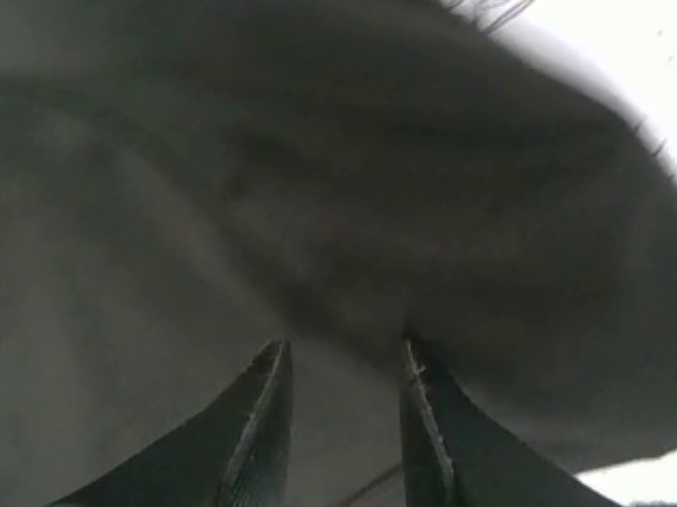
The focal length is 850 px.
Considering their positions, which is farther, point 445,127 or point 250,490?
point 445,127

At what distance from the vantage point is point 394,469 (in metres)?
0.192

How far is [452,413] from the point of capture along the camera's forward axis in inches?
4.20

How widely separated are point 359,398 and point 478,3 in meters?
0.085

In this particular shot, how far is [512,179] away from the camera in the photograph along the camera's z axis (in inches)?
5.59

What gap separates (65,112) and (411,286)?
0.071 m

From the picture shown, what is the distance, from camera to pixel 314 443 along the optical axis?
0.603 feet

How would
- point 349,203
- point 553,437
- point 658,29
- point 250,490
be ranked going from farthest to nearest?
point 553,437, point 349,203, point 658,29, point 250,490

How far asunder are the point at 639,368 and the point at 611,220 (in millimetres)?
36

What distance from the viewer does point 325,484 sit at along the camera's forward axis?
196mm

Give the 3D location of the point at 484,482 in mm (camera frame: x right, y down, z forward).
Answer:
(15, 23, 85)

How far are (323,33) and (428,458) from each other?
6.9cm

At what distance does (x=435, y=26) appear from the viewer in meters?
0.128

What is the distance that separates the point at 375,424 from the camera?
179 millimetres

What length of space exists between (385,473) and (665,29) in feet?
0.376

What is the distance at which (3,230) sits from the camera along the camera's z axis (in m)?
0.177

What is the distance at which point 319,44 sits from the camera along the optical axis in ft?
0.437

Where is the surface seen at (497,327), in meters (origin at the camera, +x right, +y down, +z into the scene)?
(0.030, 0.014, 0.160)

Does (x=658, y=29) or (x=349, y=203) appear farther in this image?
(x=349, y=203)

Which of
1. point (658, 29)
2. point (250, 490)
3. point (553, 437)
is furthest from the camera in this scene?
point (553, 437)

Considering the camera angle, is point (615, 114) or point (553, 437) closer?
point (615, 114)

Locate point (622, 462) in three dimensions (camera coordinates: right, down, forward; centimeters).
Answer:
(6.1, 4.5, 18.1)
